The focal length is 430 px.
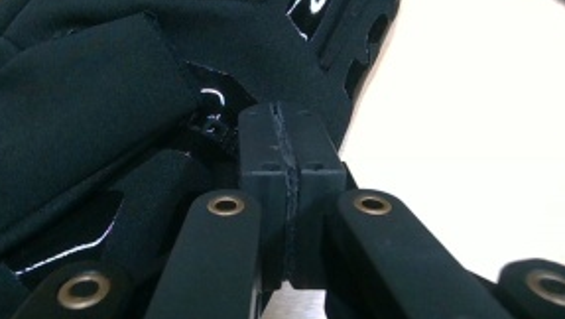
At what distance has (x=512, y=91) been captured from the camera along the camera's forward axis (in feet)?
0.466

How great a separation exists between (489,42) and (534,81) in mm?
19

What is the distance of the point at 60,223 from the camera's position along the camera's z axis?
0.307 feet

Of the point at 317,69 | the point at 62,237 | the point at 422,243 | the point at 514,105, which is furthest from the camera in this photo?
the point at 514,105

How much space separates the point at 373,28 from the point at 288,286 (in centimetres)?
8.4

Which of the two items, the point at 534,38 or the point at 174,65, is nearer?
the point at 174,65

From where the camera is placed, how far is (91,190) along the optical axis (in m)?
0.096

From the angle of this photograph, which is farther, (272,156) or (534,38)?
(534,38)

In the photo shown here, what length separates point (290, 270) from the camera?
0.294 ft

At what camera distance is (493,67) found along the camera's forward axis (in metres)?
0.144

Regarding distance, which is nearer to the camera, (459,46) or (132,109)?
(132,109)

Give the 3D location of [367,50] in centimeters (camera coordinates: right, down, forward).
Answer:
(2.6, -3.4, 13.5)

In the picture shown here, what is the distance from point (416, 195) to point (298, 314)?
0.153 ft

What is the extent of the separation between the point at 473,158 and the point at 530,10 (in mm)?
66

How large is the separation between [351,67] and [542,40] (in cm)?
7.6

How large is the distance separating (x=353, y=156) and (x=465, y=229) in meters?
0.036

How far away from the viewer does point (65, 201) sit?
94mm

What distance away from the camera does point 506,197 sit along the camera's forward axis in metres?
0.129

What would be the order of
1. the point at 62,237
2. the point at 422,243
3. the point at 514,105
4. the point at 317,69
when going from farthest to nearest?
1. the point at 514,105
2. the point at 317,69
3. the point at 62,237
4. the point at 422,243

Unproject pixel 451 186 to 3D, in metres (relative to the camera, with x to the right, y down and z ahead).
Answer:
(0.048, 0.007, 0.126)

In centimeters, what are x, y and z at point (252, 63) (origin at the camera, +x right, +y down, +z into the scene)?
(-0.8, -2.6, 11.7)

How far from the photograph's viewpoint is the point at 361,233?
7.0cm

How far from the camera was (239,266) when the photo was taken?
62mm
